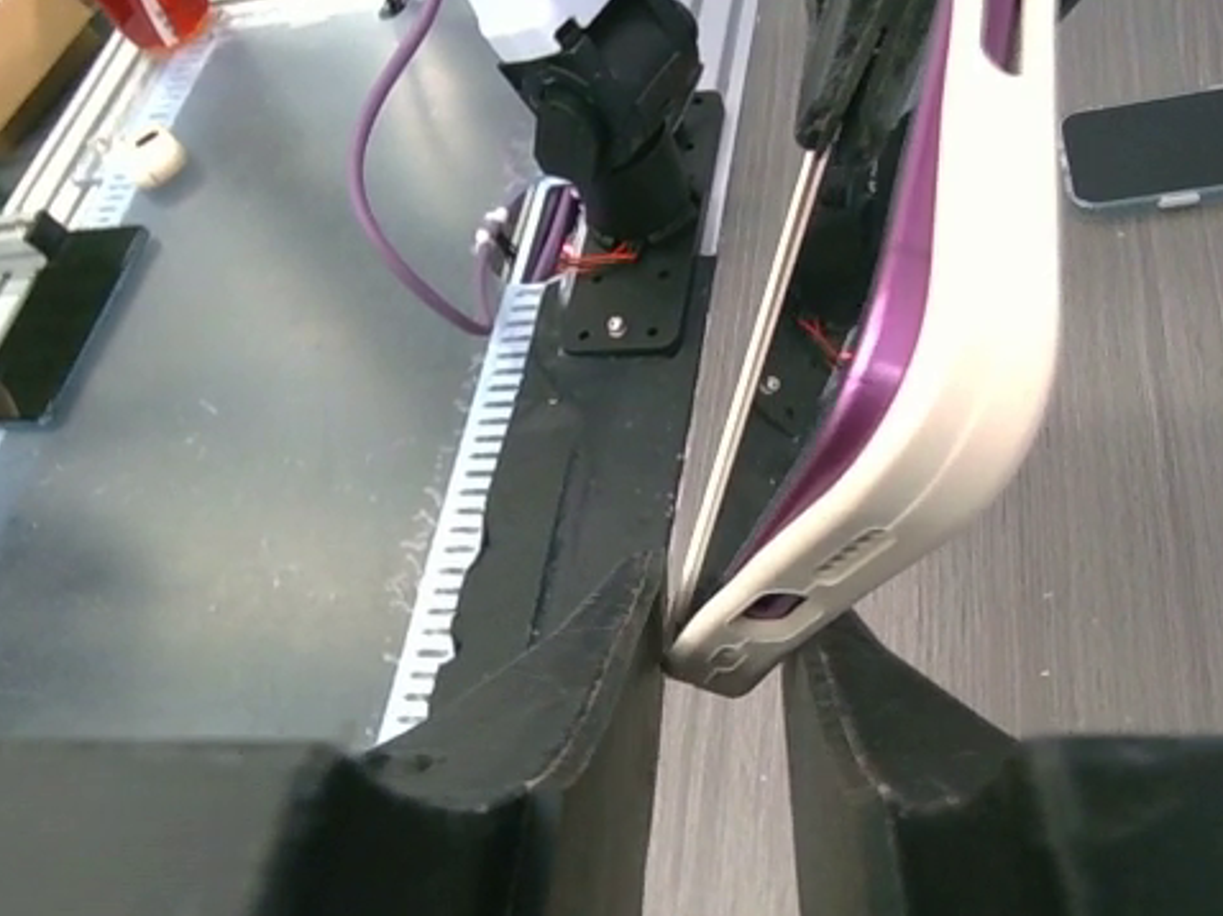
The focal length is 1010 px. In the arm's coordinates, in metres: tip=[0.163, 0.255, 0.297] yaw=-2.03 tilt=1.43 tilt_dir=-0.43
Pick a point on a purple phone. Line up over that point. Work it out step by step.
Purple phone: at (901, 315)
Spot straight below the gripper: (881, 892)
Gap right in the picture ≈ 0.031 m
Gap up in the picture ≈ -0.010 m, ignoring height (the point only appears above the landing spot because of the viewpoint)
Picture right, in the arm's axes = (cos(yaw), sin(yaw)) = (cos(-2.03), sin(-2.03)) = (-0.443, -0.896)
Picture up, in the arm's axes = (-sin(yaw), cos(yaw)) = (0.896, -0.443)
Move = gap right × picture right + gap up × picture up = 0.031 × (-0.443, -0.896) + (-0.010) × (0.896, -0.443) = (-0.023, -0.023) m
Goal = tip + move = (0.163, 0.255) + (-0.023, -0.023) = (0.140, 0.232) m
Distance to move = √((-0.023)² + (-0.023)²) = 0.033 m
Lined up before moving (within 0.02 m)? 0.033 ≥ 0.02, so no
